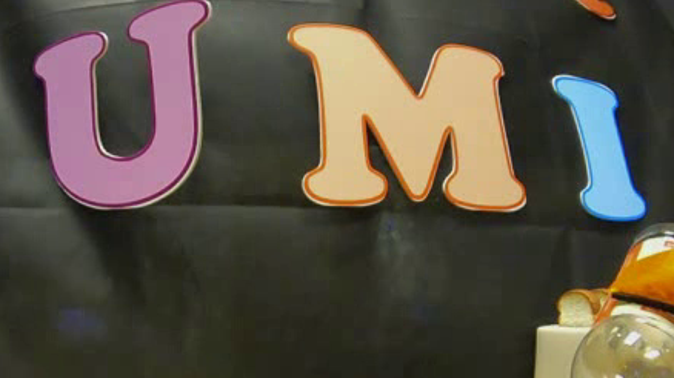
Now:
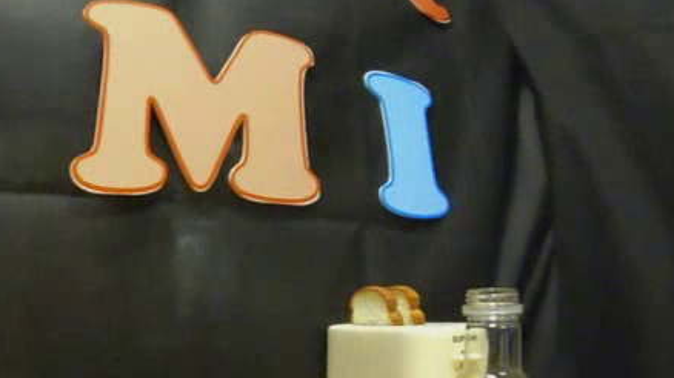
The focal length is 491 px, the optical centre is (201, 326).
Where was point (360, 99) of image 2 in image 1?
[552, 104]
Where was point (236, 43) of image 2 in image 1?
[430, 58]
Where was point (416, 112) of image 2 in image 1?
[605, 115]
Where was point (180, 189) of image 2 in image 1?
[400, 200]
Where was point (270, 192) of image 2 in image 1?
[481, 200]
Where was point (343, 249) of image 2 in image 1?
[551, 253]
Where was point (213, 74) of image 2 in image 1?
[415, 90]
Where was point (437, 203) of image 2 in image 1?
[635, 205]
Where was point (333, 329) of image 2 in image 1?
[541, 330]
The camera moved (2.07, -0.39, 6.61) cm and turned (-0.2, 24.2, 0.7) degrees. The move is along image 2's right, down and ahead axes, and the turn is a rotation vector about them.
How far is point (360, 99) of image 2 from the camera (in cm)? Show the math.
Same point in image 1: (552, 104)
Lens distortion: too large to triangulate
Estimated depth ~ 65.7 cm
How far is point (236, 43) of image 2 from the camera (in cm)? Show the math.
Same point in image 1: (430, 58)
Lens distortion: too large to triangulate
Estimated depth ~ 57.9 cm
